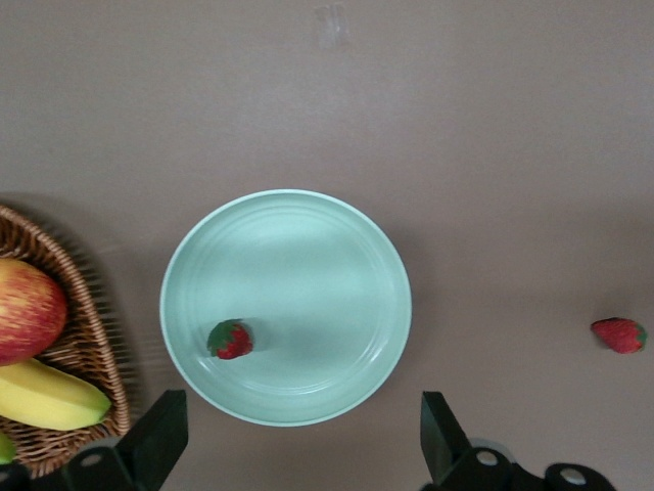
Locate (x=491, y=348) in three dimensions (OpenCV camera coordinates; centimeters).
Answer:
(14.7, 9.0, 35.9)

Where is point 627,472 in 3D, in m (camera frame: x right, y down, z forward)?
(0.298, 0.222, 0.395)

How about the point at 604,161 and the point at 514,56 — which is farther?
the point at 604,161

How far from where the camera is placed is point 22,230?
0.280m

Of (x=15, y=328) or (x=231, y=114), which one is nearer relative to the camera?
(x=15, y=328)

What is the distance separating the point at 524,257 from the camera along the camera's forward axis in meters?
0.345

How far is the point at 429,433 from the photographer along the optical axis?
0.136m

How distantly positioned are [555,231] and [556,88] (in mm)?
118

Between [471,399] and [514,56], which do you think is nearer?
[514,56]

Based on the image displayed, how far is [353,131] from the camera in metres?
0.316

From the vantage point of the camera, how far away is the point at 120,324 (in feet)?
1.090

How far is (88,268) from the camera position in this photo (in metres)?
0.321

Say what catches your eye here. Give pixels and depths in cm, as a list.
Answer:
- apple [27,310]: 26.1 cm
- plate [287,307]: 33.6 cm
- basket [88,349]: 31.6 cm
- banana [46,398]: 28.9 cm

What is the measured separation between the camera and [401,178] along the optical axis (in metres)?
0.326

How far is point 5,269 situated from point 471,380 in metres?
0.377

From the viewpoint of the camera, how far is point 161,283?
32.9 cm

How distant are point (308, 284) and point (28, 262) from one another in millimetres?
219

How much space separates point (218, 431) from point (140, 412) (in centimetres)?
7.0
